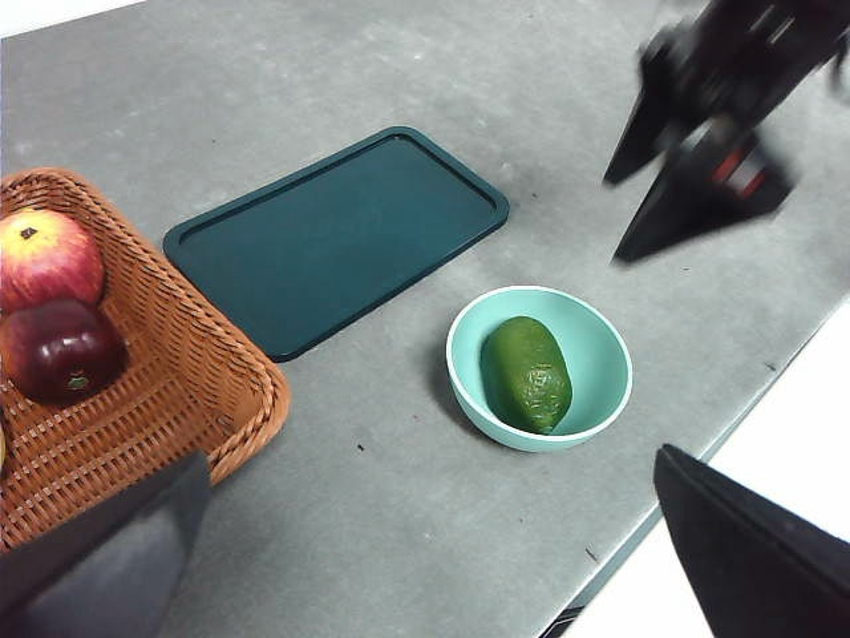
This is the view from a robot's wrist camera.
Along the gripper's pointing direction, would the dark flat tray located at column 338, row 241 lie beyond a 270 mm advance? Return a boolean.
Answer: true
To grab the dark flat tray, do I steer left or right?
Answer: That's left.
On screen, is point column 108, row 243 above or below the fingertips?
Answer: In the picture, point column 108, row 243 is above the fingertips.
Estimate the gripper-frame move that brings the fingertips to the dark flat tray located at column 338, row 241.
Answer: Move the gripper 82 mm left, 44 mm down and 390 mm forward.
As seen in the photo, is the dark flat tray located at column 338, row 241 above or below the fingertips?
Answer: In the photo, the dark flat tray located at column 338, row 241 is above the fingertips.
